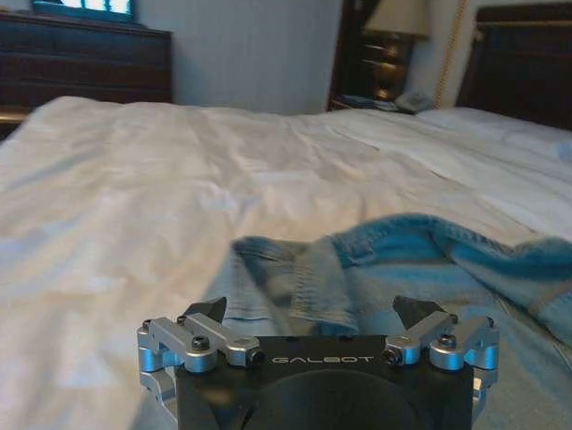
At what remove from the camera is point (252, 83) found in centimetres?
350.2

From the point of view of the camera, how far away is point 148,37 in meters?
2.631

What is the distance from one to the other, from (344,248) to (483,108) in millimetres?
1955

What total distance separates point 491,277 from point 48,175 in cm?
78.2

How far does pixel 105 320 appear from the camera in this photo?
38.9cm

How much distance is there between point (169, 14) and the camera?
303.1cm

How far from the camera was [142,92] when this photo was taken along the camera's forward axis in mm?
2763

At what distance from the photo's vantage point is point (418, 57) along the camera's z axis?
8.419 feet

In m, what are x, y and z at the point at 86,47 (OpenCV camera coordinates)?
(-1.359, -1.142, 2.527)

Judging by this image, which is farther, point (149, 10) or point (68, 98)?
point (149, 10)

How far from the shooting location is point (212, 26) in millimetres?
3179

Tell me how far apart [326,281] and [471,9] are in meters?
2.394

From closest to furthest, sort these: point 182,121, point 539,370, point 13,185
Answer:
point 539,370, point 13,185, point 182,121

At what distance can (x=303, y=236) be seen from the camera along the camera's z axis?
2.061 ft

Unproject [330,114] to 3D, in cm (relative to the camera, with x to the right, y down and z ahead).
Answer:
(20.0, -45.5, 168.0)

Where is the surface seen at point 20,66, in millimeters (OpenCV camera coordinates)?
(-1749, -979, 2446)

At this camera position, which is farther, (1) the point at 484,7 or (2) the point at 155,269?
(1) the point at 484,7

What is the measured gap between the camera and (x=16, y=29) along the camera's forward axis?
2.363 metres

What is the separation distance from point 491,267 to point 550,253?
74 mm

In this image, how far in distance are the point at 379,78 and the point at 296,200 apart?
83.31 inches

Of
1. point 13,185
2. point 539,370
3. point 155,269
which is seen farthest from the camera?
point 13,185

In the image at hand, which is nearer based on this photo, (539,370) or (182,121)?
(539,370)

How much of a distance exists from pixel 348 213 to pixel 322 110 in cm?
333.9
